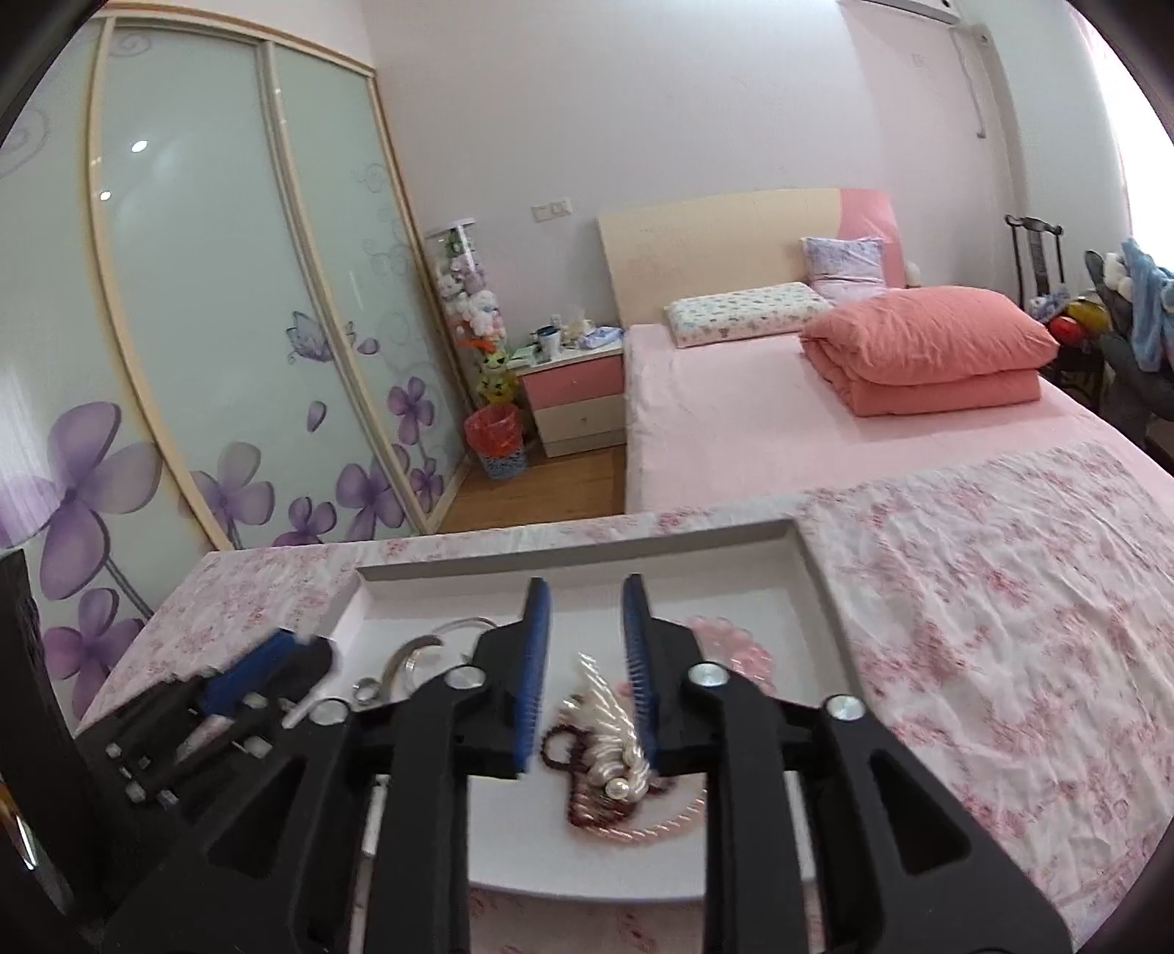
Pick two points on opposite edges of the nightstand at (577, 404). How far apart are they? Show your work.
Actual span: about 47.2 cm
Endpoints: (567, 349), (586, 450)
Apparent span = sqrt((586 - 567)^2 + (450 - 349)^2) = 103 px
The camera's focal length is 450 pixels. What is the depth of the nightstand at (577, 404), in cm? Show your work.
Depth = focal length * actual span / apparent span = 450 * 47.2 / 103 = 206.2 cm
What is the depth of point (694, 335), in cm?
163.1
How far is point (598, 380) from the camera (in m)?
1.92
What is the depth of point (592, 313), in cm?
212.2
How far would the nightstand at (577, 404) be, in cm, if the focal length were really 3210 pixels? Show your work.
Depth = focal length * actual span / apparent span = 3210 * 47.2 / 103 = 1471.0 cm
